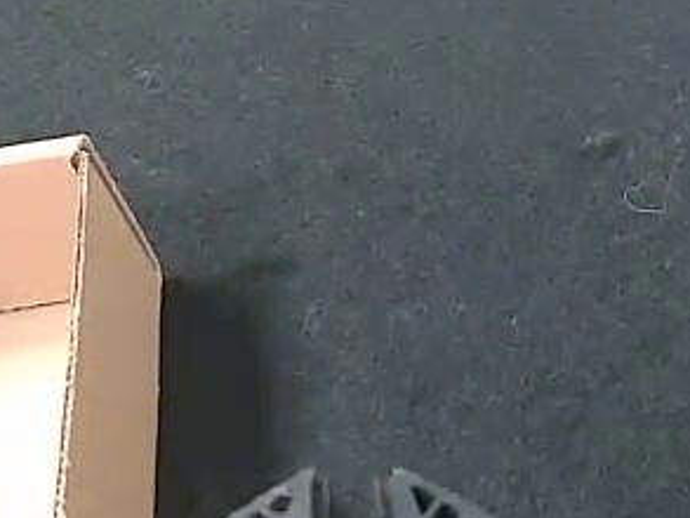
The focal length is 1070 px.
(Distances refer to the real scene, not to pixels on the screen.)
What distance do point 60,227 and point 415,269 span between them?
81mm

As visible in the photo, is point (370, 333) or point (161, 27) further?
point (161, 27)

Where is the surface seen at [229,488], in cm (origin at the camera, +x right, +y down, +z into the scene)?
(-2.5, 5.0, 23.4)

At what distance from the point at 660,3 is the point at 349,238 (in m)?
0.109

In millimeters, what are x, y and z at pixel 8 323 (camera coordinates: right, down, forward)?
(-82, 16, 269)

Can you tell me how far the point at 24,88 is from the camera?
0.325 meters

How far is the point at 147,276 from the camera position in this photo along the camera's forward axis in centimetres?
25.8

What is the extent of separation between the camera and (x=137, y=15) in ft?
1.095

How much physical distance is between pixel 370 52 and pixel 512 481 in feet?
0.448

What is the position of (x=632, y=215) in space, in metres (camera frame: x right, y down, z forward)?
(0.069, -0.011, 0.255)

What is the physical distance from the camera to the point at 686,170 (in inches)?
10.20

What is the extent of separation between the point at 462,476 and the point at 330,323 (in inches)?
2.03

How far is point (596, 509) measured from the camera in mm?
213

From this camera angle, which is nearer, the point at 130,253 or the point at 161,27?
the point at 130,253

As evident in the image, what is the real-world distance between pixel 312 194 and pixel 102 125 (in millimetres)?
69

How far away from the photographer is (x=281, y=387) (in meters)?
0.246

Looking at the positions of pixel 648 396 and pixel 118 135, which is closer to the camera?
pixel 648 396

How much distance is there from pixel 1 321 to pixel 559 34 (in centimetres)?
16.3

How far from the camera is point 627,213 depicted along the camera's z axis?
10.06 inches

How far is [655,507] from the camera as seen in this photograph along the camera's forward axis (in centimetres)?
21.1

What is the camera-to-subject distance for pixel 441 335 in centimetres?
24.6
